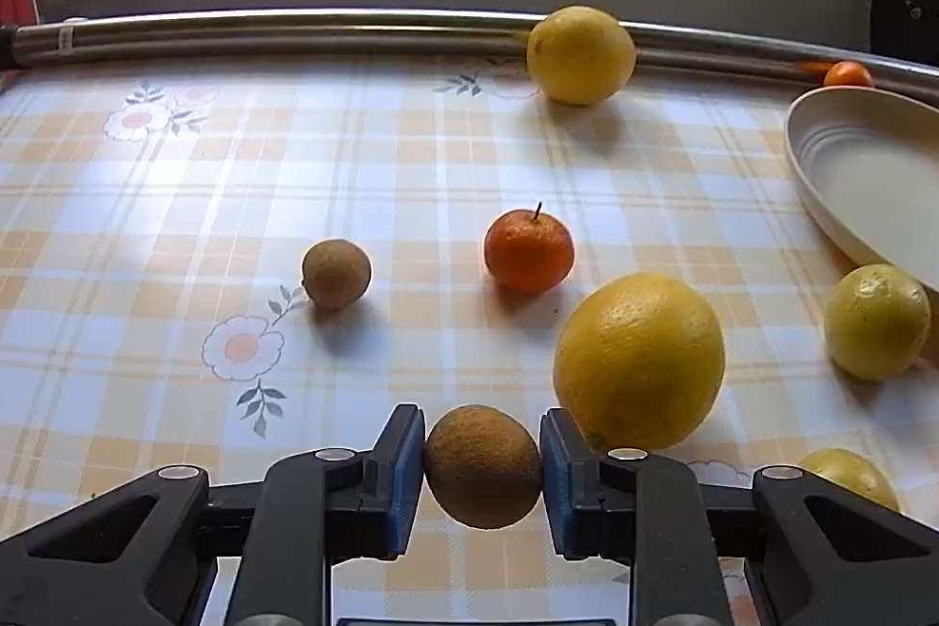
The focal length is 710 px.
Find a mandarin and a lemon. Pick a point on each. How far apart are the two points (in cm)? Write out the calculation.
Mandarin: pixel (529, 249), depth ≈ 27.2 cm
Lemon: pixel (580, 53), depth ≈ 36.3 cm
Offset in the image plane ≈ 11.0 cm
Depth offset = 36.3 − 27.2 = 9.1 cm
Distance = √(offset in the image plane² + depth offset²) = √(11.0² + 9.1²) = 14.3 cm
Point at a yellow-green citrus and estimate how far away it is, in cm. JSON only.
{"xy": [877, 322], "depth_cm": 24.5}
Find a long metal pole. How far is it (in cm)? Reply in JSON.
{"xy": [300, 30], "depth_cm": 40.6}
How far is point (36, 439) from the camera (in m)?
0.213
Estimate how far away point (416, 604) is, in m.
0.192
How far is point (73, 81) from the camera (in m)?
0.385
